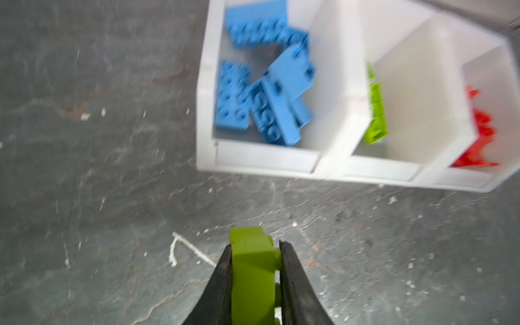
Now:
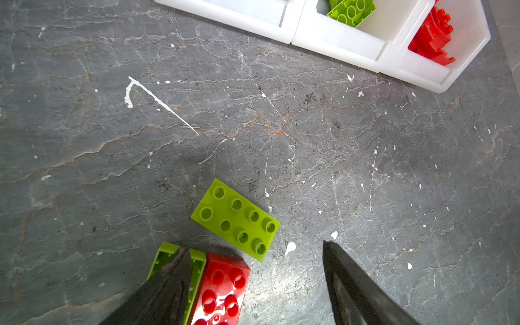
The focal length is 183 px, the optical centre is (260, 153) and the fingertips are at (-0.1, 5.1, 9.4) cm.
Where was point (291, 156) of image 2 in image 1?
[324, 288]
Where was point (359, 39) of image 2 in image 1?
[393, 167]
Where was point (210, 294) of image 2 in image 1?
out of view
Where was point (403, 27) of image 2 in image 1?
[441, 157]
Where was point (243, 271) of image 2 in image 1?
out of view
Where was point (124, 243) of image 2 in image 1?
out of view
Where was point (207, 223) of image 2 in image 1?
out of view
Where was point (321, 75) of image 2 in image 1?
[350, 188]
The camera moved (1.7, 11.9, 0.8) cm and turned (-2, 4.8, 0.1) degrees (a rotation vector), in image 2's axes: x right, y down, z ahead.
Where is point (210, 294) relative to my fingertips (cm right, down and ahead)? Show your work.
Same point in image 1: out of view, so can't triangulate
Depth ≈ 12.2 cm
Right of the camera ≈ -3.3 cm
Down from the camera ≈ 8.8 cm
From the fingertips = (right, down, depth) − fingertips = (-3.3, 8.8, 12.2) − (-0.1, 5.1, 9.4) = (-3.2, 3.7, 2.8) cm
Is that point where the fingertips would close? no
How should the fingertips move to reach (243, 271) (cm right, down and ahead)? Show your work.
Same point in image 1: out of view, so can't triangulate
Depth ≈ 13.4 cm
Right of the camera ≈ -1.2 cm
Down from the camera ≈ 8.1 cm
From the fingertips = (right, down, depth) − fingertips = (-1.2, 8.1, 13.4) − (-0.1, 5.1, 9.4) = (-1.1, 3.0, 4.0) cm
Is that point where the fingertips would close? no
